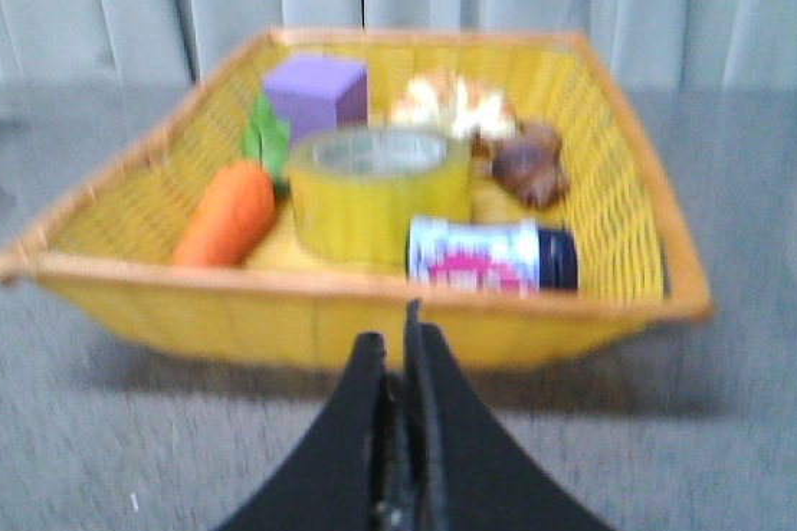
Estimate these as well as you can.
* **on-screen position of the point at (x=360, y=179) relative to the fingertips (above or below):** above
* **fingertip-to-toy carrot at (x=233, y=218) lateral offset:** left by 9.2 cm
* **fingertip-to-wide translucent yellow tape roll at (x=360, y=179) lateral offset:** left by 2.0 cm
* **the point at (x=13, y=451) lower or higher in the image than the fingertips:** lower
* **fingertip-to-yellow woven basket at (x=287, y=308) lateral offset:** left by 4.4 cm
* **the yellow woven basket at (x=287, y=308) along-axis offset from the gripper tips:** 15.2 cm
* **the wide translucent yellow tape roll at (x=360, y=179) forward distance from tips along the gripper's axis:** 26.8 cm
